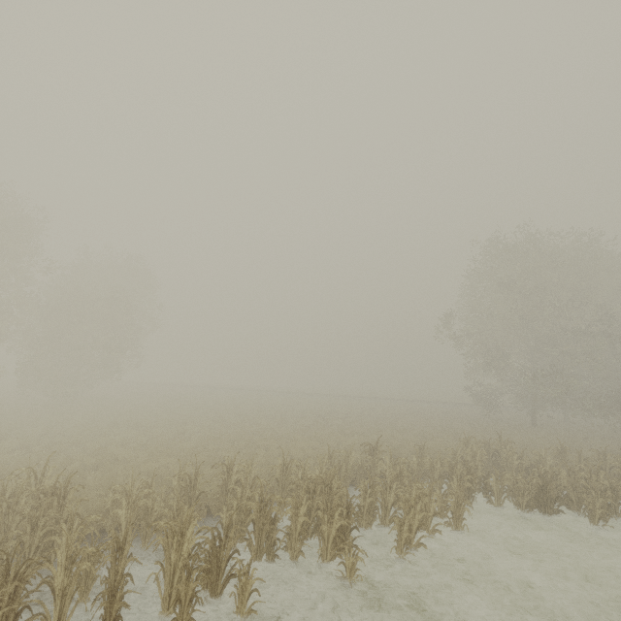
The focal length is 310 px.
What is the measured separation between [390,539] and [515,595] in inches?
126

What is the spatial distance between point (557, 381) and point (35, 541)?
2874cm

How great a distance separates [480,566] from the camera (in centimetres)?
872

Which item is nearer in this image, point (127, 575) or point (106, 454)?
point (127, 575)

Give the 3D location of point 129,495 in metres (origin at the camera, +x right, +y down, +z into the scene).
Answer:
(-4.46, 4.56, 7.65)

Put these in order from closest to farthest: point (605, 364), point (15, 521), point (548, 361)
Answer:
1. point (15, 521)
2. point (605, 364)
3. point (548, 361)

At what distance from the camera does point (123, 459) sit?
1398cm

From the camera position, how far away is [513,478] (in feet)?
37.9

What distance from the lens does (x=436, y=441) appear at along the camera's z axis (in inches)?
749

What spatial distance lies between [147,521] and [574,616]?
1044 centimetres

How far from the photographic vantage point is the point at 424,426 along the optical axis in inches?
974

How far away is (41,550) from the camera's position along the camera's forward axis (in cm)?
680

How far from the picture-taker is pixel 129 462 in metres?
13.5

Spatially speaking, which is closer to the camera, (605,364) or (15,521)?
(15,521)

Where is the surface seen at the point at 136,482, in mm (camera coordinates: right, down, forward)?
(-5947, 5881, 10602)

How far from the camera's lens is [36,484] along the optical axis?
8.12 meters

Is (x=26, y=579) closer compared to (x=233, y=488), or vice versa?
(x=26, y=579)

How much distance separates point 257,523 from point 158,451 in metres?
8.79

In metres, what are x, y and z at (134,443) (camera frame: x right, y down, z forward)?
(-9.13, 6.92, 16.09)

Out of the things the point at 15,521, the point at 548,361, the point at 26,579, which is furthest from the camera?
the point at 548,361

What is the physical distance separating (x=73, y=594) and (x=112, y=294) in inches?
1177

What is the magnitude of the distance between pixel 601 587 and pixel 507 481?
358 cm
